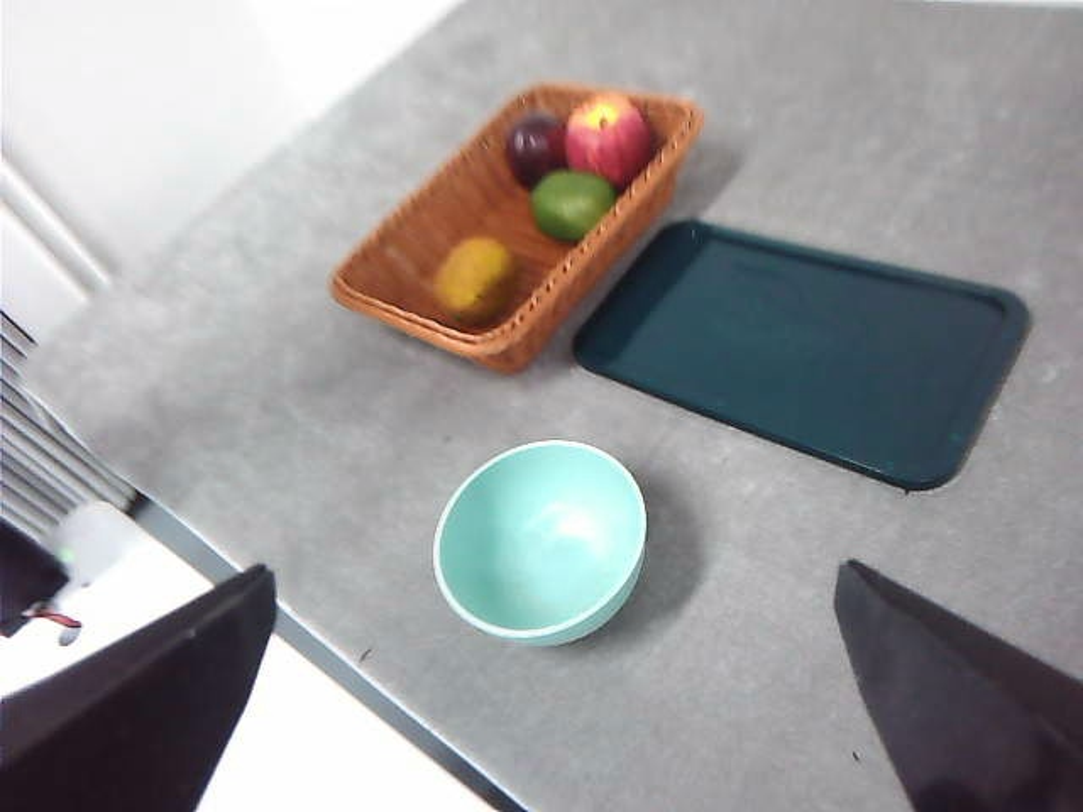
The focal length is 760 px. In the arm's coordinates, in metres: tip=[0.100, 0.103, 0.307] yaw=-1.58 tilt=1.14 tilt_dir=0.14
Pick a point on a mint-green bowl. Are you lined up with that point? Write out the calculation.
Mint-green bowl: pixel (542, 542)
Going straight down, the gripper lands: below the picture
Offset right in the picture ≈ -0.094 m
Offset up in the picture ≈ 0.187 m
Picture right, in the arm's axes = (cos(yaw), sin(yaw)) = (cos(-1.58), sin(-1.58)) = (-0.009, -1.000)
Picture up, in the arm's axes = (-sin(yaw), cos(yaw)) = (1.000, -0.009)
Move = offset right * picture right + offset up * picture up = -0.094 * (-0.009, -1.000) + 0.187 * (1.000, -0.009) = (0.188, 0.092) m
Goal = tip + move = (0.100, 0.103) + (0.188, 0.092) = (0.288, 0.195) m
Distance to move = sqrt(0.188^2 + 0.092^2) = 0.209 m
Lined up (within 0.02 m)? 0.209 >= 0.02, so no
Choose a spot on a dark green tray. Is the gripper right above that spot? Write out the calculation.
Dark green tray: pixel (804, 347)
Going straight down, the gripper lands: below the picture
Offset right in the picture ≈ 0.086 m
Offset up in the picture ≈ 0.313 m
Picture right, in the arm's axes = (cos(yaw), sin(yaw)) = (cos(-1.58), sin(-1.58)) = (-0.009, -1.000)
Picture up, in the arm's axes = (-sin(yaw), cos(yaw)) = (1.000, -0.009)
Move = offset right * picture right + offset up * picture up = 0.086 * (-0.009, -1.000) + 0.313 * (1.000, -0.009) = (0.312, -0.089) m
Goal = tip + move = (0.100, 0.103) + (0.312, -0.089) = (0.412, 0.014) m
Distance to move = sqrt(0.312^2 + (-0.089)^2) = 0.324 m
Lined up (within 0.02 m)? 0.324 >= 0.02, so no
